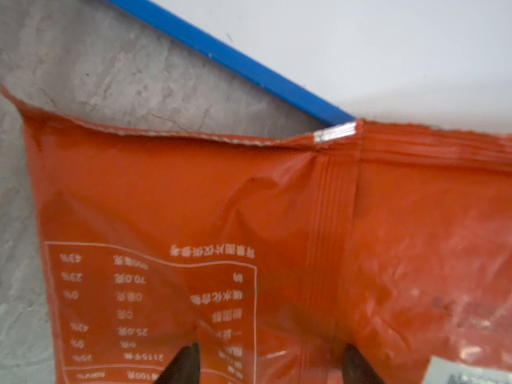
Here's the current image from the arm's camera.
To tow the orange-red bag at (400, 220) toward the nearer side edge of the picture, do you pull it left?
no

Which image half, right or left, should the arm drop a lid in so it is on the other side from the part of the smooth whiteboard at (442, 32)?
left

